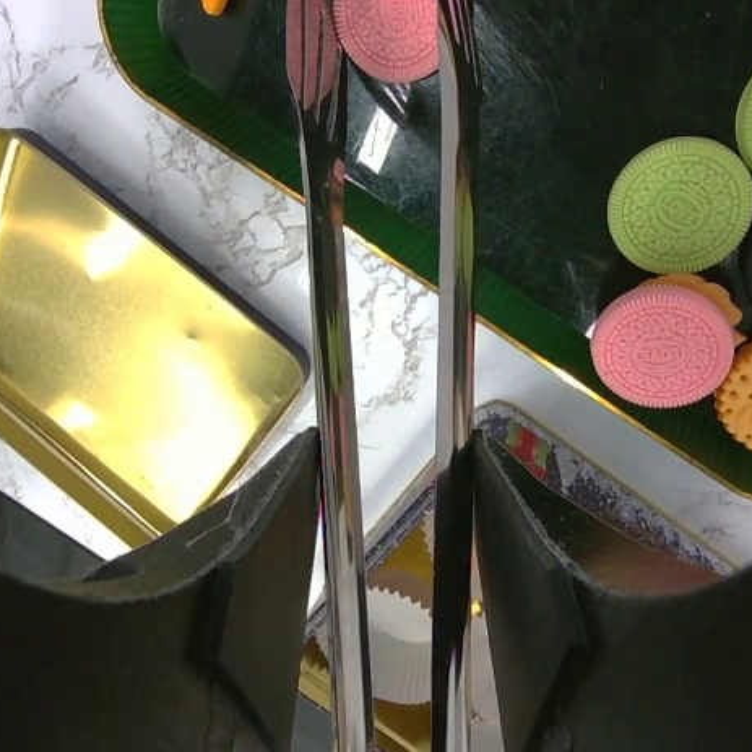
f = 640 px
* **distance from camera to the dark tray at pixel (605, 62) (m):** 0.20
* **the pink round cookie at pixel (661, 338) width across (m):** 0.04
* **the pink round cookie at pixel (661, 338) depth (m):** 0.21
